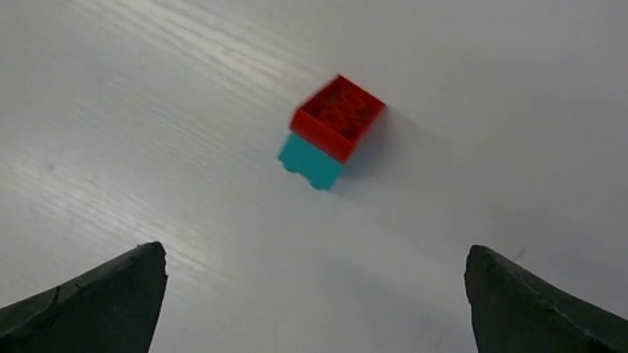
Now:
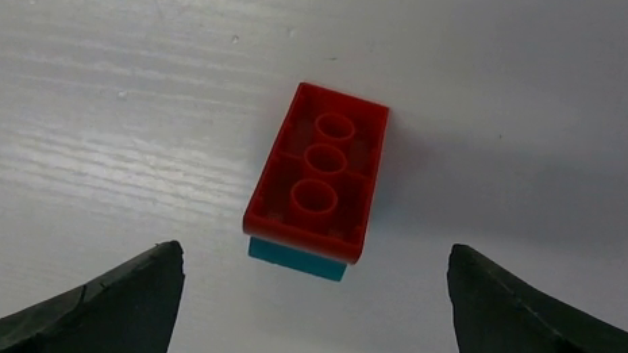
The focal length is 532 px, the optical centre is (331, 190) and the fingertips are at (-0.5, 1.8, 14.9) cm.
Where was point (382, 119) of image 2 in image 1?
[375, 113]
